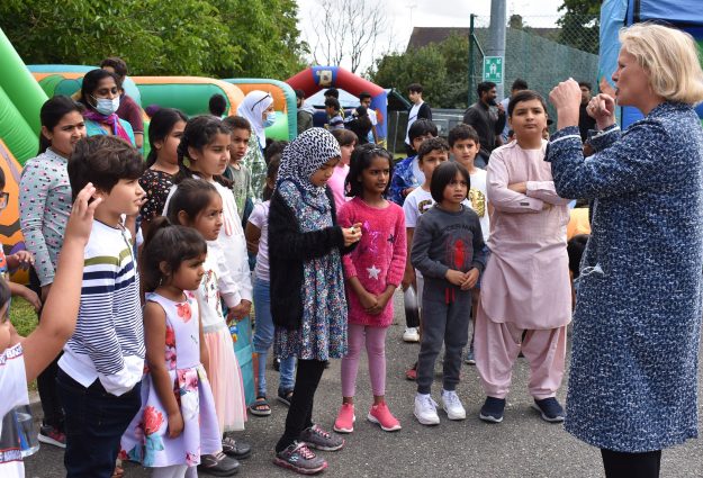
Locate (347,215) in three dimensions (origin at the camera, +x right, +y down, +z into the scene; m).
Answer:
(-0.03, -0.13, 4.32)

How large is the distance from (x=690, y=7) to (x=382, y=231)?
575cm

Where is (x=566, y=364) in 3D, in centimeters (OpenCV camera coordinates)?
(162, 95, 576)

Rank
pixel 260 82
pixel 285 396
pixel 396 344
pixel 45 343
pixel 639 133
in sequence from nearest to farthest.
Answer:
pixel 45 343
pixel 639 133
pixel 285 396
pixel 396 344
pixel 260 82

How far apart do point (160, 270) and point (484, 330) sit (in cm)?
233

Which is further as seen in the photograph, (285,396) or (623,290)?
(285,396)

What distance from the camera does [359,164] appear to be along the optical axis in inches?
171

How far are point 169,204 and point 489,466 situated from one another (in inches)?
83.1

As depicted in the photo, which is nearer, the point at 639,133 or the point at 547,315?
the point at 639,133

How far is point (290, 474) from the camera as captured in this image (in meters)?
3.85

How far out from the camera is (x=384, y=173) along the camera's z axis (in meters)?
4.30

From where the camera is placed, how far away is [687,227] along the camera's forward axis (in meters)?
2.62

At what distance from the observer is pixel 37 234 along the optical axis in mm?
3707

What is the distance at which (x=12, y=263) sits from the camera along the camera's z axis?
3.60 metres

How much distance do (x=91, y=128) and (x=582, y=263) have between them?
3.75 metres

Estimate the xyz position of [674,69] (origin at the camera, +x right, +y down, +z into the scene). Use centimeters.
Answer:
(109, -57, 259)

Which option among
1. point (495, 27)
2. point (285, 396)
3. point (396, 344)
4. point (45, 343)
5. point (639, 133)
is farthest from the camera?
point (495, 27)

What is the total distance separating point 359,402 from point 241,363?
41.4 inches

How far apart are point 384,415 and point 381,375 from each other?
23cm

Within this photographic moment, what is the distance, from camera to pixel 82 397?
2.76 metres

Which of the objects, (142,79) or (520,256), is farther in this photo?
(142,79)

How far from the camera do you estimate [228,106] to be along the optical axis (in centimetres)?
1216

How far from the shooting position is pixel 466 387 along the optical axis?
5.23 meters
